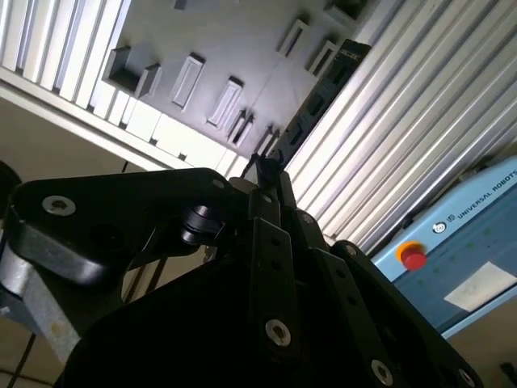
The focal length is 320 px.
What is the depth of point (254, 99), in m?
0.36
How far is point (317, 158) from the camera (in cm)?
40.0
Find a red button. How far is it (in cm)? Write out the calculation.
Location: (414, 258)
Opposite edges: (406, 248), (420, 268)
Apparent span = sqrt((420 - 406)^2 + (268 - 248)^2) = 24 px
Actual span ≈ 2.9 cm
Depth = focal length * actual span / apparent span = 320 * 2.9 / 24 = 38.7 cm
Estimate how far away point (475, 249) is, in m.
0.43
